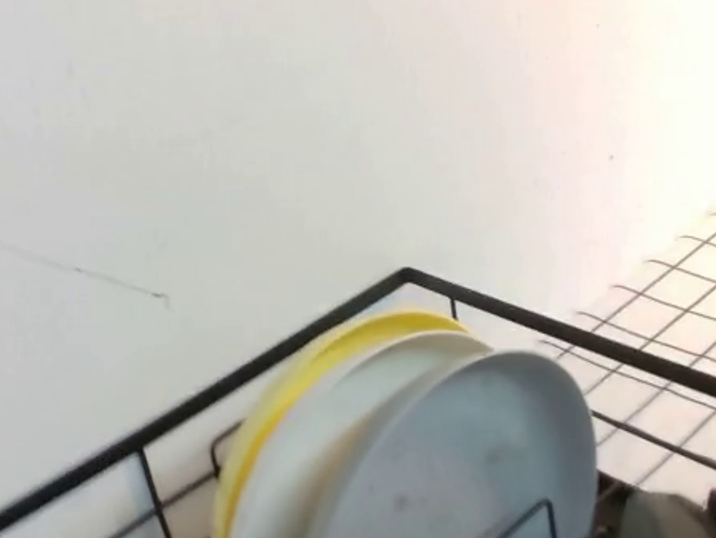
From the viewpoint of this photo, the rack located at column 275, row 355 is 555 mm away.
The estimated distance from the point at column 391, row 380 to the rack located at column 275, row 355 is 156 mm.
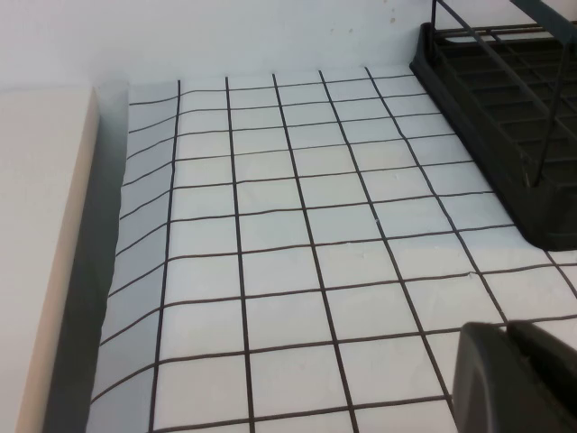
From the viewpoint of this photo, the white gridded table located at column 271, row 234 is 373 mm away.
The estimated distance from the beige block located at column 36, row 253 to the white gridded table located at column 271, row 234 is 154 mm.
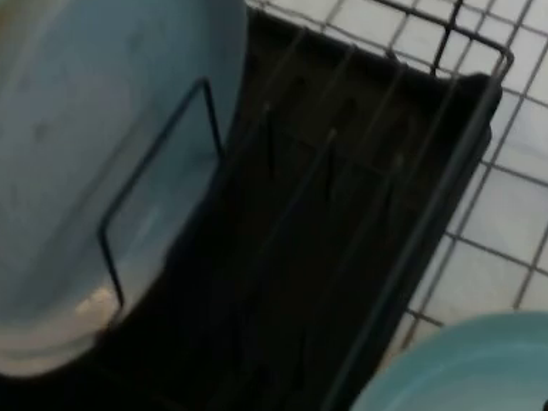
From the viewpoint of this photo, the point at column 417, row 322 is 433 mm away.
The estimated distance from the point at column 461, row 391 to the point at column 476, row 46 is 227 mm.
